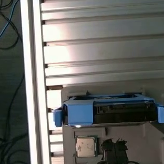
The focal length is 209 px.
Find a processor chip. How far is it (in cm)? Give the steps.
Location: (87, 146)
Opposite edges: (76, 146), (97, 146)
Size in the image = 97 − 76 = 21 px
Physical size ≈ 3.6 cm
Distance = focal length × physical size ÷ size in the image = 209 × 3.6 ÷ 21 = 35.8 cm
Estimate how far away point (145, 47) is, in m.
0.37
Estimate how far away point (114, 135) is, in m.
0.36
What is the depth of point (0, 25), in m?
1.22
